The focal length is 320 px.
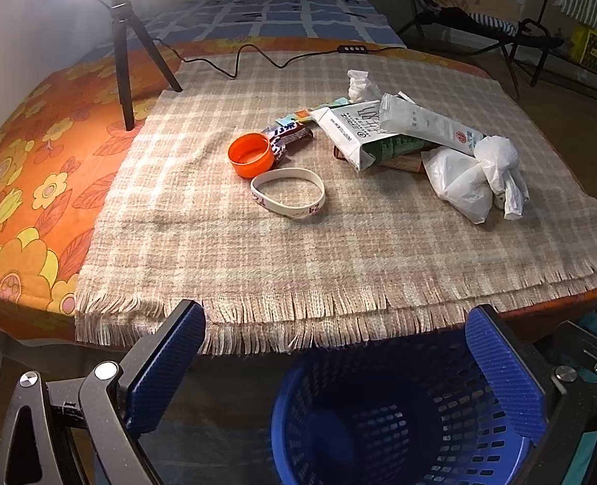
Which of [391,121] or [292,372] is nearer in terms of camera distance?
[292,372]

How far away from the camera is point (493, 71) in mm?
1317

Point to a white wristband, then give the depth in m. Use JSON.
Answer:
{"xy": [287, 193], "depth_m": 0.310}

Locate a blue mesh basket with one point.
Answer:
(403, 446)

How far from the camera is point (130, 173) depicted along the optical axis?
328 millimetres

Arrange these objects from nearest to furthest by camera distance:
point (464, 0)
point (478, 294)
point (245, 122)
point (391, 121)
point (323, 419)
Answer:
point (478, 294), point (391, 121), point (245, 122), point (323, 419), point (464, 0)

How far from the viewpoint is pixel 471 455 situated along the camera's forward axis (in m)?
0.273

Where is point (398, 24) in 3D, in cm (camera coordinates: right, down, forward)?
(57.8, -130.9, 151.5)

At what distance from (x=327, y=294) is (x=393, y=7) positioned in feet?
6.301

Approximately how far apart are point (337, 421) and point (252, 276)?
0.327m

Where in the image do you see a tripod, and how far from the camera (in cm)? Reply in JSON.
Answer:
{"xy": [120, 44], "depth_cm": 31.5}

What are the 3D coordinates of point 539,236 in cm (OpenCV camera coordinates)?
(27.2, -0.1, 28.6)

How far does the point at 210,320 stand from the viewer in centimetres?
23.8

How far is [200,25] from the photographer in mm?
750

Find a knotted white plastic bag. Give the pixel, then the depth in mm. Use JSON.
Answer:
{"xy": [478, 178], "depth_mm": 283}

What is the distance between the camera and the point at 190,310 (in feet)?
0.342

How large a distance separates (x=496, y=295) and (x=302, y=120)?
0.292m

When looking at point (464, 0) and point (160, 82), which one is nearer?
point (160, 82)

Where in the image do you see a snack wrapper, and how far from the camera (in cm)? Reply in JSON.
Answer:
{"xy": [290, 134], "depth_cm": 34.3}

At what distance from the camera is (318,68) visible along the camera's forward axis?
0.484 metres

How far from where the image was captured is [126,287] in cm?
24.9

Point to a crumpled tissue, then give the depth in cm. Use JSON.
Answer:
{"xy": [362, 85], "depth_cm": 36.0}

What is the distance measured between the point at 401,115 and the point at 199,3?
1169 mm
